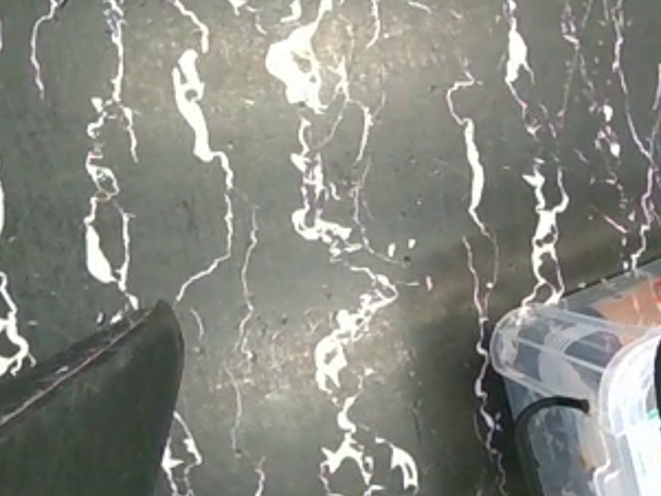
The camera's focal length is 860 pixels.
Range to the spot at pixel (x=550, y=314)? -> 17.7 in
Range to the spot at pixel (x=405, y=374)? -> 18.2 in
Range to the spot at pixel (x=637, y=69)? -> 19.3 in
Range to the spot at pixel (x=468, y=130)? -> 18.1 in
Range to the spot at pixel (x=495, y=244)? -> 18.6 in
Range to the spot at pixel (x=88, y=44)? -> 15.8 in
